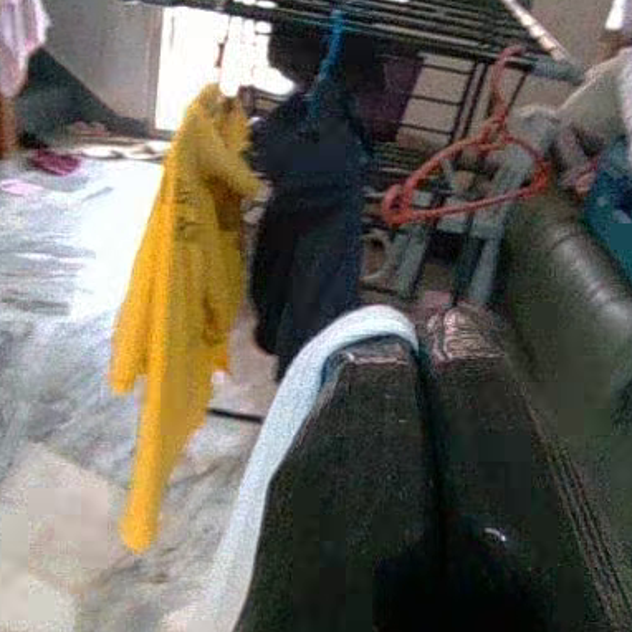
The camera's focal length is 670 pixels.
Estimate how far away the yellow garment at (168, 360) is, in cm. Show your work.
True size ≈ 56.8 cm
Edges: (130, 546), (223, 99)
Apparent size = √((223 - 130)² + (546 - 99)²) = 457 px
Distance from the camera = focal length · true size / apparent size = 670 · 56.8 / 457 = 83.3 cm
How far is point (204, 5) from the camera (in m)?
0.746
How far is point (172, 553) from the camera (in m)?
1.036
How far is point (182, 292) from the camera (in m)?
0.763
